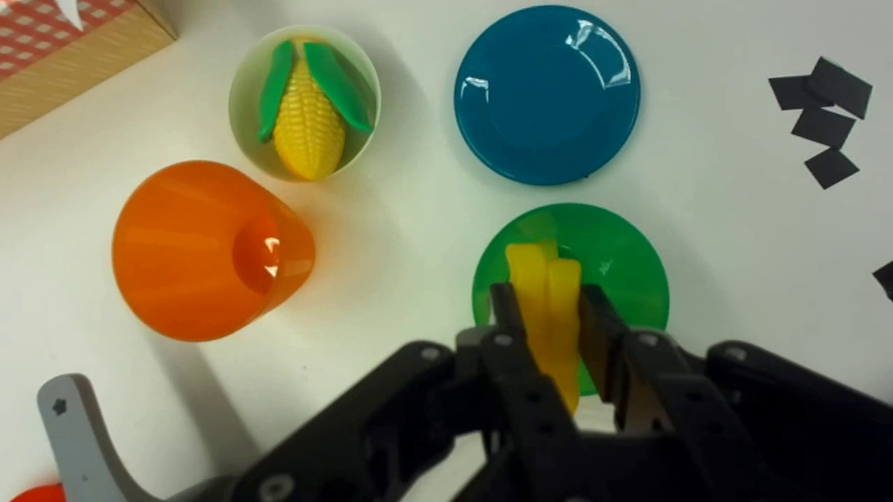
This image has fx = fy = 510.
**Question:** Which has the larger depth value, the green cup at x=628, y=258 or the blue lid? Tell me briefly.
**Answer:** The blue lid, I'd say.

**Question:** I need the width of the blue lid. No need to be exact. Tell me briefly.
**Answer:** Something like 10 cm.

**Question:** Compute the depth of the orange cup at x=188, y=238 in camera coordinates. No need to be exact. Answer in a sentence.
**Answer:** I'd say 26 cm.

